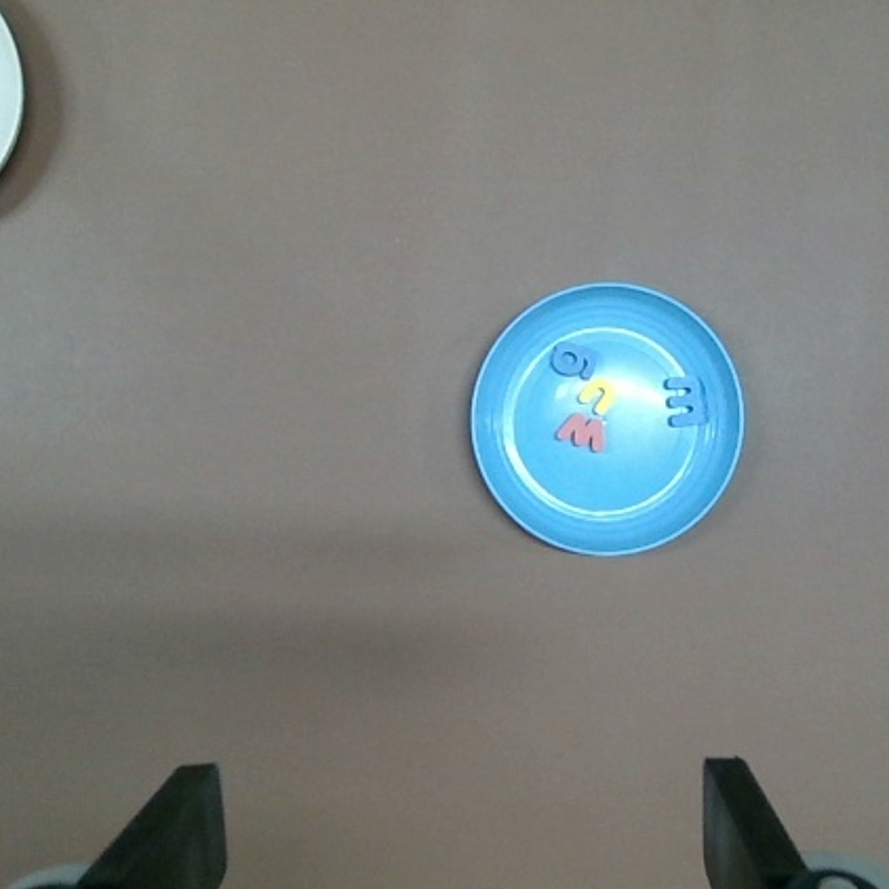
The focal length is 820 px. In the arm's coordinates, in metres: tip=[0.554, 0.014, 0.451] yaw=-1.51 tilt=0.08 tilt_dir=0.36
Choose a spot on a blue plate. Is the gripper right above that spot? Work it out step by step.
Blue plate: pixel (534, 472)
Spot straight below the gripper: (512, 527)
Offset right in the image ≈ 0.018 m
Offset up in the image ≈ 0.042 m
Image right, in the arm's axes = (cos(yaw), sin(yaw)) = (cos(-1.51), sin(-1.51)) = (0.061, -0.998)
Image up, in the arm's axes = (-sin(yaw), cos(yaw)) = (0.998, 0.061)
Move = offset right · image right + offset up · image up = 0.018 · (0.061, -0.998) + 0.042 · (0.998, 0.061) = (0.043, -0.015) m
Goal = tip + move = (0.554, 0.014) + (0.043, -0.015) = (0.597, -0.001) m
Length of the move = √(0.043² + (-0.015)²) = 0.046 m
Lined up (within 0.02 m)? 0.046 ≥ 0.02, so no
